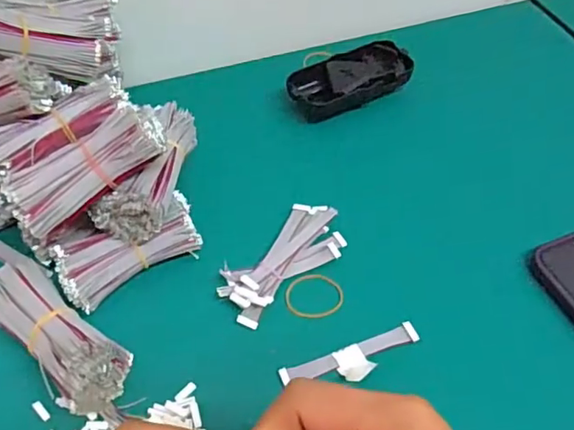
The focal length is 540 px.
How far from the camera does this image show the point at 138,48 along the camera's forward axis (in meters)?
0.51

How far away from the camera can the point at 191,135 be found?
395 mm

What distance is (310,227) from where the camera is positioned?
1.294 feet

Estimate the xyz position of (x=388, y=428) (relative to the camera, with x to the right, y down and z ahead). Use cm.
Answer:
(3.6, 7.6, 19.5)

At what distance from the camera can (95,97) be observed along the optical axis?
1.168 feet

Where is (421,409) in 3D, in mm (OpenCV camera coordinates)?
(49, 72, 202)

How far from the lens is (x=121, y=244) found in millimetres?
356

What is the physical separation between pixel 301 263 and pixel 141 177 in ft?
0.40

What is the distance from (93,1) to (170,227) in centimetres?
18.4

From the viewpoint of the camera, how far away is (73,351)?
0.30 m

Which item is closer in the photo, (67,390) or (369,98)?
(67,390)

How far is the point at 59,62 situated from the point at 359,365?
0.28 metres

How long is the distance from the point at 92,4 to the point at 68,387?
273 millimetres

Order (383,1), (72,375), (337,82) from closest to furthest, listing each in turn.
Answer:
(72,375) < (337,82) < (383,1)

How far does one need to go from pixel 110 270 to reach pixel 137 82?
231 mm

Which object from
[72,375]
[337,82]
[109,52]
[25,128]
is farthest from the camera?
[337,82]

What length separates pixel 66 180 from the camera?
12.51 inches

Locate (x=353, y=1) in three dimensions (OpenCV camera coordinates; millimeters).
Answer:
(66, -212, 541)

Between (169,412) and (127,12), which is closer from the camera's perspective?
(169,412)

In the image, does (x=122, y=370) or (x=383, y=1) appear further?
(x=383, y=1)

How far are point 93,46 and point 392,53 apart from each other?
26.4 cm

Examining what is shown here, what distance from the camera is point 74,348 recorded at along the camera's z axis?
302 millimetres

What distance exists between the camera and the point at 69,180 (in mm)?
318
